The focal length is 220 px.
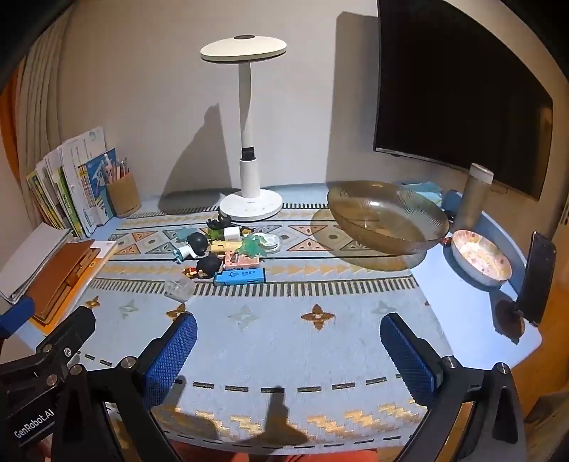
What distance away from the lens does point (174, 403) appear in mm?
182

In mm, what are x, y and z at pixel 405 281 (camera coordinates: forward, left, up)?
(335, -203, -51)

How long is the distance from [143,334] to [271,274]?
22.5cm

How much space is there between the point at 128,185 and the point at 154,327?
0.475 meters

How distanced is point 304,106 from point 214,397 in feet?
2.013

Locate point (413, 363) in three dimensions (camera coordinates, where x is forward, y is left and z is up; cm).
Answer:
(6.9, -5.1, -4.4)

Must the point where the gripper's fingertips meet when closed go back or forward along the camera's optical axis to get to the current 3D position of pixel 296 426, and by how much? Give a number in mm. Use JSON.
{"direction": "forward", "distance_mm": 43}

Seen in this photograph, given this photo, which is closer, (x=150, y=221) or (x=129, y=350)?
(x=129, y=350)

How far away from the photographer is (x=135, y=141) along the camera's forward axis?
1.603 ft

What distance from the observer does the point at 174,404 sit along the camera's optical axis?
0.594ft

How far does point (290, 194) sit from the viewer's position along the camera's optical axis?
58.9 cm

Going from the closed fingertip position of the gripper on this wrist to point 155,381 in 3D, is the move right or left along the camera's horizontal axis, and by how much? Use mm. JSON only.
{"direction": "left", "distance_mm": 51}

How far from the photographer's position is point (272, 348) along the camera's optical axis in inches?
9.85

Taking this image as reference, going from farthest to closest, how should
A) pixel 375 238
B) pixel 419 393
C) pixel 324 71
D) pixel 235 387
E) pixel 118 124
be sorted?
pixel 118 124
pixel 324 71
pixel 375 238
pixel 235 387
pixel 419 393

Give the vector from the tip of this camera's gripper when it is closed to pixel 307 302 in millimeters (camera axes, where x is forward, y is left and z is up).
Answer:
(181, -29, -36)

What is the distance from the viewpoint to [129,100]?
1.316ft

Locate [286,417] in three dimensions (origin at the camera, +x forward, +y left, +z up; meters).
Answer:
(0.181, 0.001, -0.172)

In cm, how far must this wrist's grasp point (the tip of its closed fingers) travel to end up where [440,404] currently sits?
9.9

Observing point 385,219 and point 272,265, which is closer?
point 272,265

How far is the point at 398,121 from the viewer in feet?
1.296

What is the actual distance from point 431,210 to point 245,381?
1.645 feet

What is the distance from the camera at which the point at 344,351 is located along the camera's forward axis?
245mm

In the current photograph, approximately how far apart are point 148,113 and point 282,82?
386mm

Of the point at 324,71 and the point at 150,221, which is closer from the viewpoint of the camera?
the point at 324,71

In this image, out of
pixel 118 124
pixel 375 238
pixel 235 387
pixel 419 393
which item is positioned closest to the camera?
pixel 419 393

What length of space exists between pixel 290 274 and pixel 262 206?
0.717 ft

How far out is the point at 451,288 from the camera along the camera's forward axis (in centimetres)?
31.5
